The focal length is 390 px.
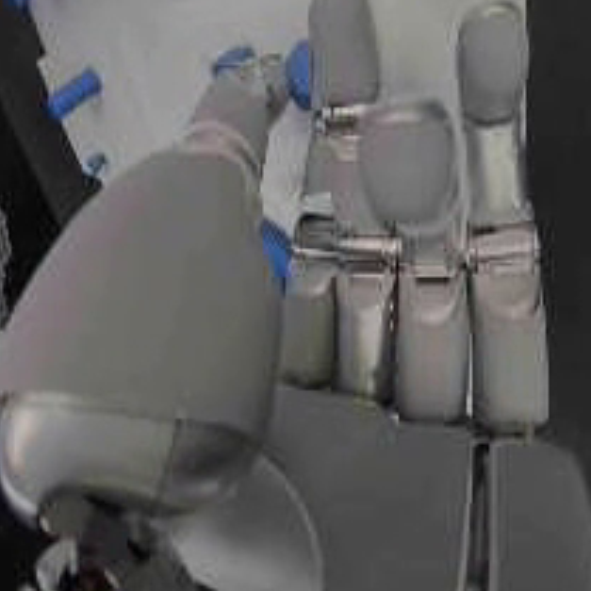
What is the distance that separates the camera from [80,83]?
0.213m

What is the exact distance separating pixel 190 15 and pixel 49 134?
37.1 centimetres

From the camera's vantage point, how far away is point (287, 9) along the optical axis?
13.2 centimetres

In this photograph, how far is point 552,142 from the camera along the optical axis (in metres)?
0.118

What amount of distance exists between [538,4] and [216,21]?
134 mm

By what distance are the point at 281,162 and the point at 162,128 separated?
9.4 cm

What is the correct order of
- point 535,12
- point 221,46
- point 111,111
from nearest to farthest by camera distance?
1. point 535,12
2. point 221,46
3. point 111,111

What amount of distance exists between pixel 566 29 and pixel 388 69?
64mm

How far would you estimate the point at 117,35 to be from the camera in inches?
7.79

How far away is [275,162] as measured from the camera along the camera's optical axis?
0.193 meters

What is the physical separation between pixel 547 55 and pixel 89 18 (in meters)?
0.262

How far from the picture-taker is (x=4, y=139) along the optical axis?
3.091 feet

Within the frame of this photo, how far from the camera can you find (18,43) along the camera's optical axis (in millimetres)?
324

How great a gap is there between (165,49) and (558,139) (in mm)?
193

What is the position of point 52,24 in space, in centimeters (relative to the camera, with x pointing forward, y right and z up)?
(23.8, -20.0, 16.7)

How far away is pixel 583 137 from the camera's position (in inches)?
4.32

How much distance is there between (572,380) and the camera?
0.183 m

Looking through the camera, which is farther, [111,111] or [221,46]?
[111,111]

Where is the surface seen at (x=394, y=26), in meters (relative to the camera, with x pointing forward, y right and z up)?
(0.116, 0.036, 0.072)

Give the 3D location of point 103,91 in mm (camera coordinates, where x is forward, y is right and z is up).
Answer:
(236, -139, 111)

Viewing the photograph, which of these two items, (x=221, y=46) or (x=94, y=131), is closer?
(x=221, y=46)

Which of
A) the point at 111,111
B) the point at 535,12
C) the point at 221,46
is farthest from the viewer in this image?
the point at 111,111
